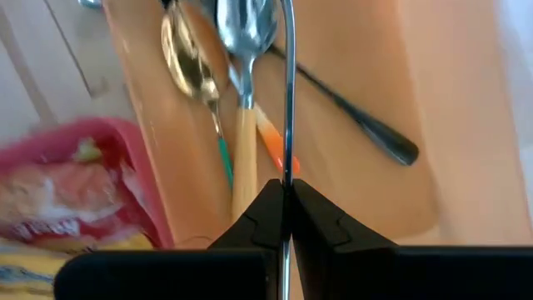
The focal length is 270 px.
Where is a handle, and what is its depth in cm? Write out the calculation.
Pixel: (245, 182)
Edges: (235, 163), (256, 165)
Size in the image = √((256 - 235)² + (165 - 163)²) = 21 px
Real size ≈ 1.5 cm
Depth = focal length × real size / size in the image = 270 × 1.5 / 21 = 19.3 cm
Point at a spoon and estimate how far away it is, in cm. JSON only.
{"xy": [195, 54], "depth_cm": 18.0}
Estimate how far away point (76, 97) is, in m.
0.21
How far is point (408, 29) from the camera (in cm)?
19.6
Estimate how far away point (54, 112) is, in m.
0.21
